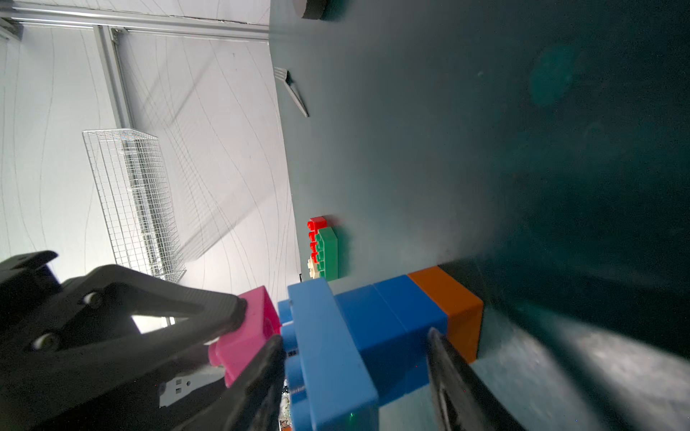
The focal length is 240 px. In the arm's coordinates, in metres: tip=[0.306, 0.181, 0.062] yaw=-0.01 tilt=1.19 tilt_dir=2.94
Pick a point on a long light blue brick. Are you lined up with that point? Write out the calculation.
Long light blue brick: at (325, 335)
Where the gripper would land if lowered vertically: (459, 314)
Offset right in the image ≈ 0.005 m (measured parallel to the ground, though from here the point appears left of the landing spot)
Offset up in the image ≈ 0.014 m (measured parallel to the ground, though from here the point appears below the landing spot)
Image right, in the arm's axes = (cos(yaw), sin(yaw)) = (cos(-0.01), sin(-0.01)) = (1.000, -0.010)
Image up, in the arm's axes = (-sin(yaw), cos(yaw)) = (0.010, 1.000)
Move = offset right × image right + offset up × image up = 0.005 × (1.000, -0.010) + 0.014 × (0.010, 1.000) = (0.005, 0.014) m
Target = tip + move = (0.306, 0.181) + (0.005, 0.014) = (0.311, 0.195) m
Distance to move = √(0.005² + 0.014²) = 0.015 m
Lined up (within 0.02 m)? 0.015 < 0.02, so yes
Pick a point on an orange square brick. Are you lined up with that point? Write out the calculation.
Orange square brick: at (455, 302)
Where the gripper would land if lowered vertically: (459, 314)
Offset right in the image ≈ 0.006 m
Offset up in the image ≈ 0.012 m
Image right, in the arm's axes = (cos(yaw), sin(yaw)) = (cos(-0.01), sin(-0.01)) = (1.000, -0.010)
Image up, in the arm's axes = (-sin(yaw), cos(yaw)) = (0.010, 1.000)
Move = offset right × image right + offset up × image up = 0.006 × (1.000, -0.010) + 0.012 × (0.010, 1.000) = (0.006, 0.012) m
Target = tip + move = (0.306, 0.181) + (0.006, 0.012) = (0.312, 0.193) m
Distance to move = √(0.006² + 0.012²) = 0.013 m
Lined up (within 0.02 m)? 0.013 < 0.02, so yes
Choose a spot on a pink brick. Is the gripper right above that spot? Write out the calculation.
Pink brick: at (254, 324)
Where the gripper would land if lowered vertically: (459, 314)
Offset right in the image ≈ -0.024 m
Offset up in the image ≈ 0.003 m
Image right, in the arm's axes = (cos(yaw), sin(yaw)) = (cos(-0.01), sin(-0.01)) = (1.000, -0.010)
Image up, in the arm's axes = (-sin(yaw), cos(yaw)) = (0.010, 1.000)
Move = offset right × image right + offset up × image up = -0.024 × (1.000, -0.010) + 0.003 × (0.010, 1.000) = (-0.024, 0.003) m
Target = tip + move = (0.306, 0.181) + (-0.024, 0.003) = (0.282, 0.184) m
Distance to move = √((-0.024)² + 0.003²) = 0.024 m
Lined up (within 0.02 m)? 0.024 ≥ 0.02, so no
